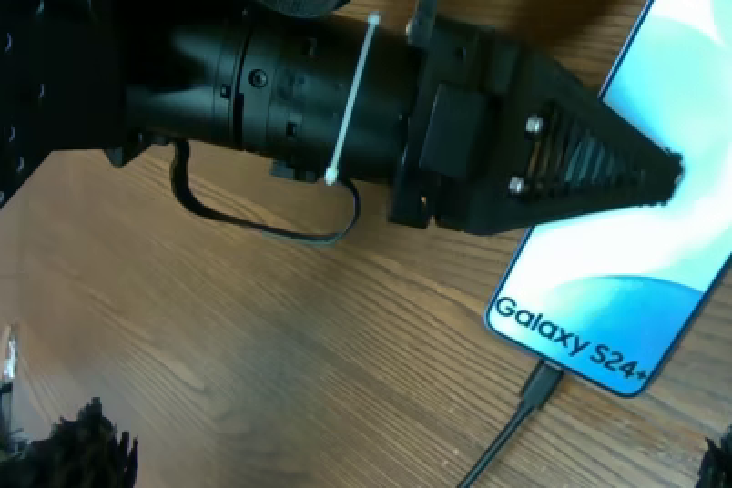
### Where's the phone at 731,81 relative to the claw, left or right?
right

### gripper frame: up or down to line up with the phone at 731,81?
up

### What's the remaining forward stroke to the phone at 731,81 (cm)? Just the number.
15.7

